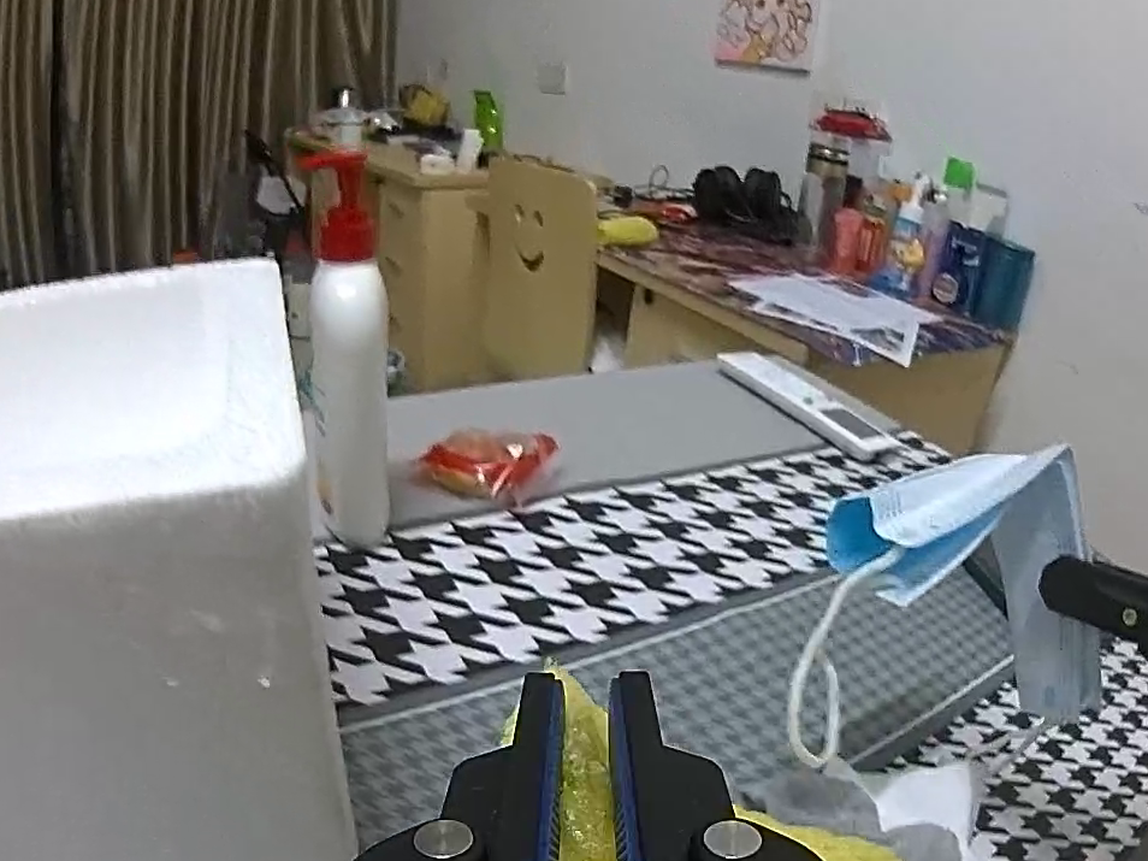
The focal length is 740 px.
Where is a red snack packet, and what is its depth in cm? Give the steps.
Position in the image: (486, 458)
Edges: (417, 464), (548, 467)
Span in the image = √((548 − 417)² + (467 − 464)²) = 131 px
Real span ≈ 7.9 cm
Depth = focal length × real span / span in the image = 740 × 7.9 / 131 = 44.6 cm
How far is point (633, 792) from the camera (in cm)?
9.2
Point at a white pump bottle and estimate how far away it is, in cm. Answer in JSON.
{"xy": [349, 376], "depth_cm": 33.4}
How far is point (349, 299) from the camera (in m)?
0.32
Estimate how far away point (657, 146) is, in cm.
176.5
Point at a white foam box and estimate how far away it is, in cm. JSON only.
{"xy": [23, 555], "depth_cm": 11.5}
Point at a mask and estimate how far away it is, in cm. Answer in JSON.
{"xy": [952, 519], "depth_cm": 19.4}
